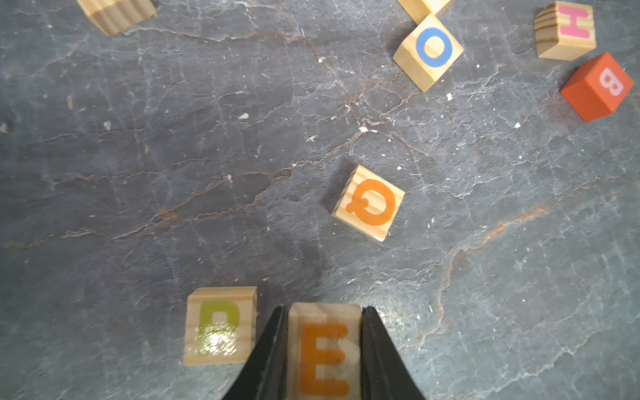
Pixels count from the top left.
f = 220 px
Quick one: pixel x=60, y=363 or pixel x=559, y=135, which is farther out from the camera?
pixel x=559, y=135
Relative to pixel x=190, y=151, how far back does pixel x=455, y=166 sit in metres?
roughly 0.021 meters
From this vantage point, how far off is pixel x=518, y=298 in metres?
roughly 0.143 meters
What's the depth of pixel x=587, y=40 in this frame in metres?
roughly 0.152 meters
Looking at this photo, what's the depth of pixel x=412, y=153 in metres?
roughly 0.142 meters
Next, the distance between pixel x=559, y=135 and pixel x=190, y=151. I need it in metres.
roughly 0.245 meters
